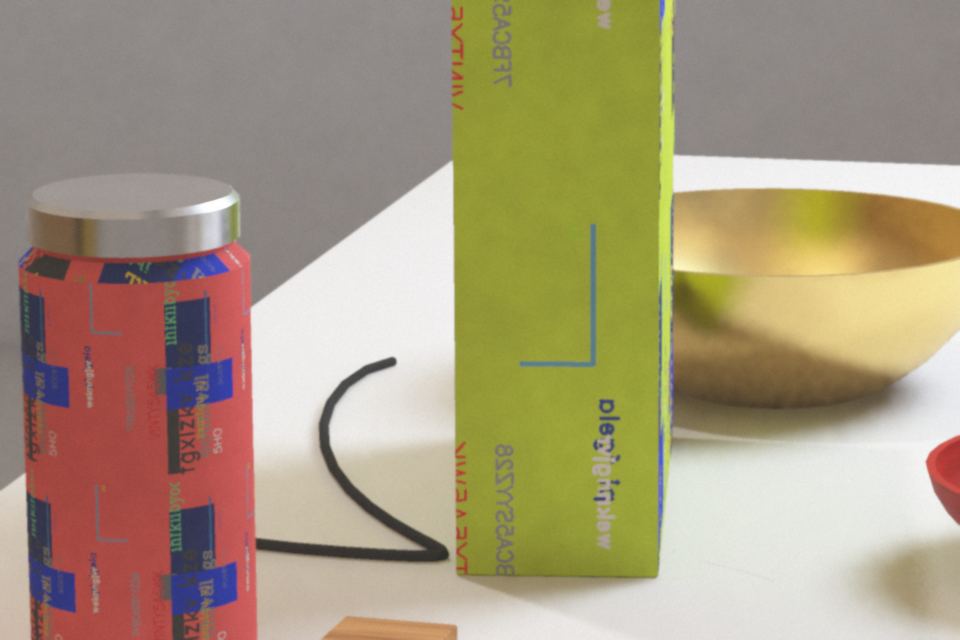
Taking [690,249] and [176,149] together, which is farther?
[176,149]

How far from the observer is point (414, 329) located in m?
1.624

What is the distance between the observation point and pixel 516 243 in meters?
1.253

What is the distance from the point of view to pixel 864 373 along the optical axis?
1.466 m

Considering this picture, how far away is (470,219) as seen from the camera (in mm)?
1252

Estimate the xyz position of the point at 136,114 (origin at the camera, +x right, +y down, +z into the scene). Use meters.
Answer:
(-0.391, -0.234, 4.553)

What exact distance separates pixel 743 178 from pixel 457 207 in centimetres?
70.1

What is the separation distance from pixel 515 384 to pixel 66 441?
0.176 m

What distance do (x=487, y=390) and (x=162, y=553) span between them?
0.511 feet

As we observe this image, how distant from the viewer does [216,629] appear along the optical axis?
1161 millimetres

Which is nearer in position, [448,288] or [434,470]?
[434,470]

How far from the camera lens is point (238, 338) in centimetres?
115.3

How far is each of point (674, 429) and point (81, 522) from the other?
1.195 ft

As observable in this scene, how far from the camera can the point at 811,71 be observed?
183.42 inches

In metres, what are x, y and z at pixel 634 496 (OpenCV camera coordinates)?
(0.049, 0.056, 1.268)

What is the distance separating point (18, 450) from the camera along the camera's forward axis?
13.563ft

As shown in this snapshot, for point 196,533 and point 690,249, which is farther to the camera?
point 690,249

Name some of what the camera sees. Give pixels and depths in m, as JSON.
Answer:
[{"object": "bowl", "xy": [808, 316], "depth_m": 1.437}]
